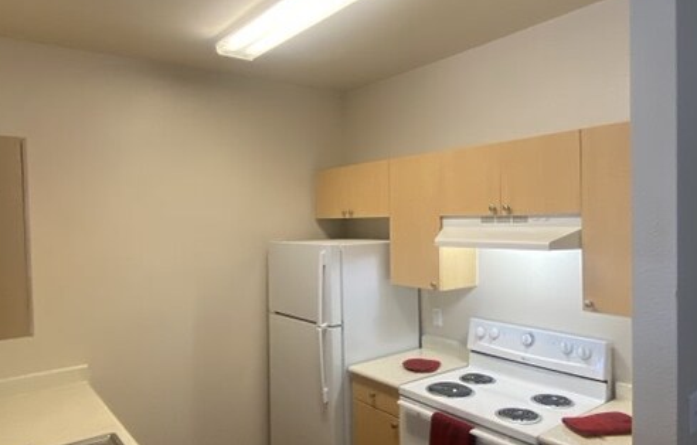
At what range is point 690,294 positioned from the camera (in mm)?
1409

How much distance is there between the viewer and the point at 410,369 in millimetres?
2892

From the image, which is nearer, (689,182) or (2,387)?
(689,182)

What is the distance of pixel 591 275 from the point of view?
212cm

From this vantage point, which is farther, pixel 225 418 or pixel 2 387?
pixel 225 418

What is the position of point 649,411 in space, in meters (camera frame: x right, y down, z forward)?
(0.83, 0.52, 1.43)

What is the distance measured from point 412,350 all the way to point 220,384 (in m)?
1.28

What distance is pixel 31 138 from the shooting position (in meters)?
2.70

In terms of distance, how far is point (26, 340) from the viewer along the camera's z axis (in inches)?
105

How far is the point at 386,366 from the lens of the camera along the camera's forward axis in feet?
9.83

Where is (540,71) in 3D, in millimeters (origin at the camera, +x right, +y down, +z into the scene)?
(998, -785, 2702)

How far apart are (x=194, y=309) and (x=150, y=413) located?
660mm

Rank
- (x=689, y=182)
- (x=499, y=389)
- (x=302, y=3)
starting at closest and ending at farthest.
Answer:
(x=689, y=182) → (x=302, y=3) → (x=499, y=389)

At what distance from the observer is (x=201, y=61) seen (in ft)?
10.3

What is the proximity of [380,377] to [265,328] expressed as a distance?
41.8 inches

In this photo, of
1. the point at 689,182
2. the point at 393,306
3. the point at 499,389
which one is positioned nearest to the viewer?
the point at 689,182

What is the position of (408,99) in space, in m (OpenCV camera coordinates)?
(0.40, -0.82, 3.47)

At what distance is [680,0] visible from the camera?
139 centimetres

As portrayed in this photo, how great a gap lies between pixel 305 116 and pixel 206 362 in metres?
1.85

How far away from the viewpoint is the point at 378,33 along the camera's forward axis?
2.71 meters

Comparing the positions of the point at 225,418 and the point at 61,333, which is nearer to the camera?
the point at 61,333

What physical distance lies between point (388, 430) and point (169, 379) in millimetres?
1384

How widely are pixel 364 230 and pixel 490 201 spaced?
1.47 m
